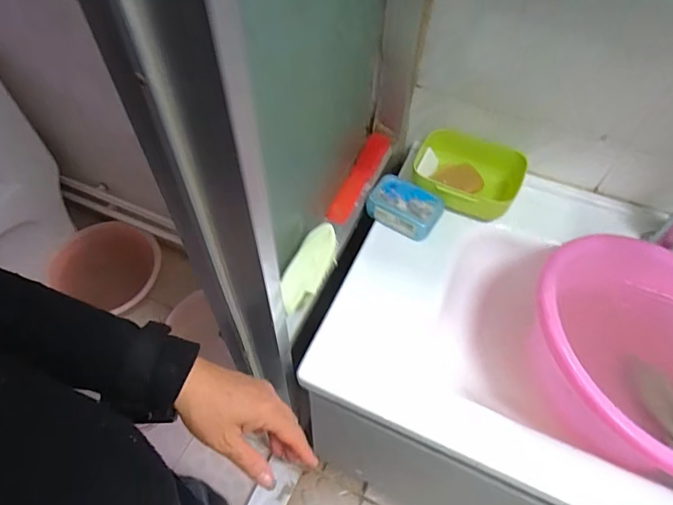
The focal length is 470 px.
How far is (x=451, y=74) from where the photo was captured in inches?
29.04

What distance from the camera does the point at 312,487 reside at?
1255mm

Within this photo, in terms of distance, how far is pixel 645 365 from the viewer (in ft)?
2.691

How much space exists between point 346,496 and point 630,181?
1008 mm

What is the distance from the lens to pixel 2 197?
1.414 metres

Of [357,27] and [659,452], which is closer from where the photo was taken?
[659,452]

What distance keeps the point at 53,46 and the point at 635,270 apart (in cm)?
143.5

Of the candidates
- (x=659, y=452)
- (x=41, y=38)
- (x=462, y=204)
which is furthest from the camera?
(x=41, y=38)

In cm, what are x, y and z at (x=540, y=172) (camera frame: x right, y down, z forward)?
(32.5, -12.6, 77.6)

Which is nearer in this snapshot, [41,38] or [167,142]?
[167,142]

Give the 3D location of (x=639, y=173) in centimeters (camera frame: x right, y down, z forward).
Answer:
(45.4, -11.7, 73.8)

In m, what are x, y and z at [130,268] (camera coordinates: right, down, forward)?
(-0.707, 0.057, 1.550)

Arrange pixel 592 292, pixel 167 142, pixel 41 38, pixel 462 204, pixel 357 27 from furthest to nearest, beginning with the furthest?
pixel 41 38, pixel 592 292, pixel 462 204, pixel 357 27, pixel 167 142

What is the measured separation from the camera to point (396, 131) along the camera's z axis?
2.729ft

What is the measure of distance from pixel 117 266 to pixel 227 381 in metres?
1.319

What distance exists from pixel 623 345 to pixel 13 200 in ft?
5.513

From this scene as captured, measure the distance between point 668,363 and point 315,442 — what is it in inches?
24.22

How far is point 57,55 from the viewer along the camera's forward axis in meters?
1.252

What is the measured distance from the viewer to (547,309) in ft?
1.849

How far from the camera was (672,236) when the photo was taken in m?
0.704

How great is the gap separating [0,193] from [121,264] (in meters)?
0.413

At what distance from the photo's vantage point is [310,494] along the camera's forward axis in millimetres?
1243

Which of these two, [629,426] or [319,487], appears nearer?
[629,426]
